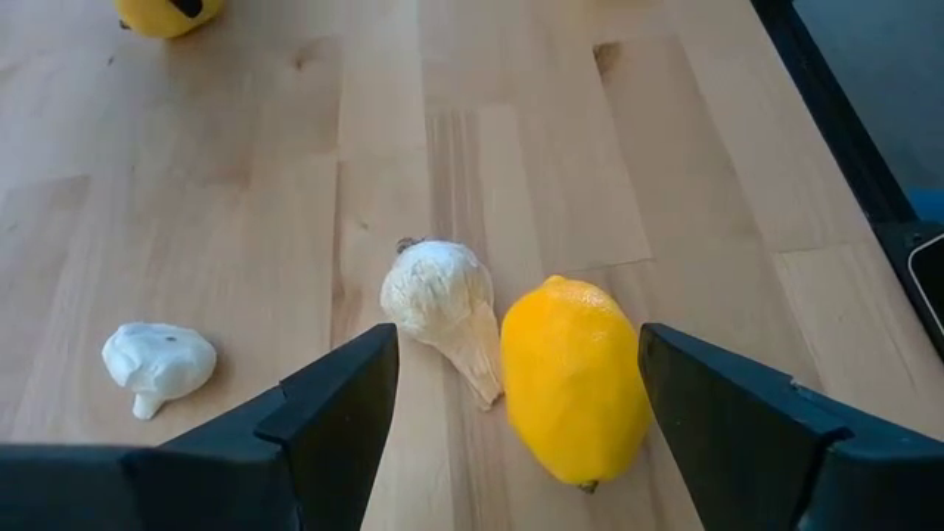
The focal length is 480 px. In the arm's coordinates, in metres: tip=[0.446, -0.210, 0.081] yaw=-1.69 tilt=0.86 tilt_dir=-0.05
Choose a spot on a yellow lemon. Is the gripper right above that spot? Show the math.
Yellow lemon: pixel (575, 391)
Going straight down, the gripper lands at: (520, 399)
Offset right in the picture ≈ 0.016 m
Offset up in the picture ≈ 0.000 m
Picture right, in the arm's axes = (cos(yaw), sin(yaw)) = (cos(-1.69), sin(-1.69)) = (-0.119, -0.993)
Picture up, in the arm's axes = (-sin(yaw), cos(yaw)) = (0.993, -0.119)
Move = offset right × picture right + offset up × picture up = 0.016 × (-0.119, -0.993) + 0.000 × (0.993, -0.119) = (-0.002, -0.016) m
Goal = tip + move = (0.446, -0.210) + (-0.002, -0.016) = (0.444, -0.226) m
Length of the move = √((-0.002)² + (-0.016)²) = 0.016 m
Lined up (within 0.02 m)? 0.016 < 0.02, so yes
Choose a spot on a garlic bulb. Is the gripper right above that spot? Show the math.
Garlic bulb: pixel (437, 294)
Going straight down, the gripper lands at: (520, 399)
Offset right in the picture ≈ -0.027 m
Offset up in the picture ≈ 0.037 m
Picture right, in the arm's axes = (cos(yaw), sin(yaw)) = (cos(-1.69), sin(-1.69)) = (-0.119, -0.993)
Picture up, in the arm's axes = (-sin(yaw), cos(yaw)) = (0.993, -0.119)
Move = offset right × picture right + offset up × picture up = -0.027 × (-0.119, -0.993) + 0.037 × (0.993, -0.119) = (0.040, 0.022) m
Goal = tip + move = (0.446, -0.210) + (0.040, 0.022) = (0.486, -0.188) m
Length of the move = √(0.040² + 0.022²) = 0.046 m
Lined up (within 0.02 m)? 0.046 ≥ 0.02, so no
